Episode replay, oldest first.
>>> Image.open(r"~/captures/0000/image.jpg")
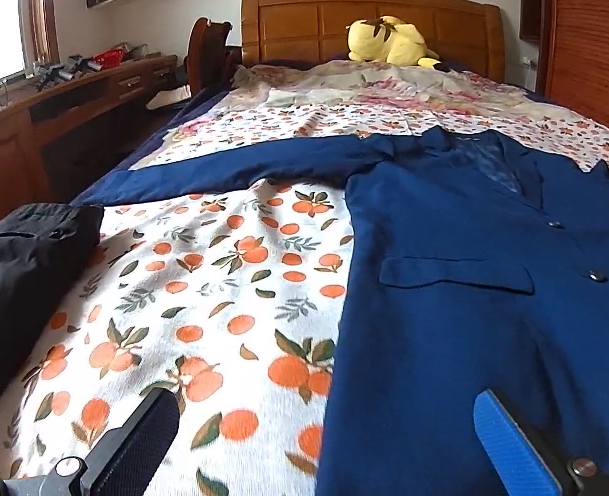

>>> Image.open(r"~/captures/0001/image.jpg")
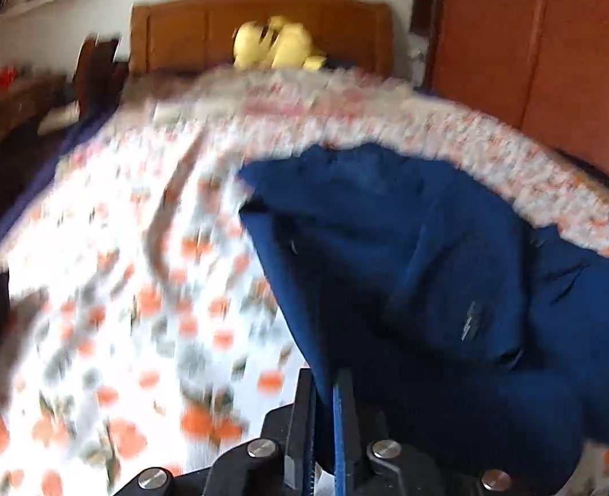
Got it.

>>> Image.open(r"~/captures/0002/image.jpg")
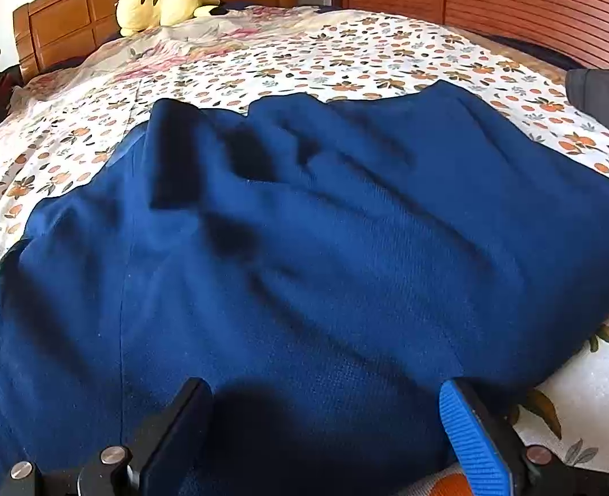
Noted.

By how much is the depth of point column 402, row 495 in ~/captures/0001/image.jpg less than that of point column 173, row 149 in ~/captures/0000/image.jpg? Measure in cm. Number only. 60.6
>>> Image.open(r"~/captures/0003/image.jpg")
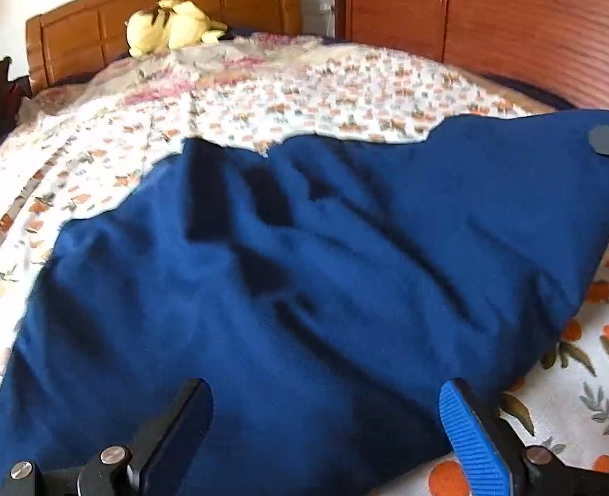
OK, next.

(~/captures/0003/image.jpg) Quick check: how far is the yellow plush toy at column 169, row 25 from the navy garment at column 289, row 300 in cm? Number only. 159.7
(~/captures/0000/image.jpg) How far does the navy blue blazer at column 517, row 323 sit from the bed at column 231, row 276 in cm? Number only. 22.5
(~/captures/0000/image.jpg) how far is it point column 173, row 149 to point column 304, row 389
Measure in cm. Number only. 61.3
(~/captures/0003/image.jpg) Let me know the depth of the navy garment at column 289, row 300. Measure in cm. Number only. 19.8
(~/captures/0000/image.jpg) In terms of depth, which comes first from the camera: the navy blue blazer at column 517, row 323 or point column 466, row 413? point column 466, row 413
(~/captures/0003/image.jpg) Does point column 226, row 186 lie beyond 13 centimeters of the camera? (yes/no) Yes.
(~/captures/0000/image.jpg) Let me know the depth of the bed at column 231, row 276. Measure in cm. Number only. 29.5
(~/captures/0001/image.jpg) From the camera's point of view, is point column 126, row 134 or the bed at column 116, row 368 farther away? point column 126, row 134
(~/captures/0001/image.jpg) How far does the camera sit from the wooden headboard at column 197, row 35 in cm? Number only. 154.2
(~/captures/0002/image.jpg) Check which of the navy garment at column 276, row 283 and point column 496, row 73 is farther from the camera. point column 496, row 73
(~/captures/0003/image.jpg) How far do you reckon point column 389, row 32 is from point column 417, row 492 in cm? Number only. 147.8
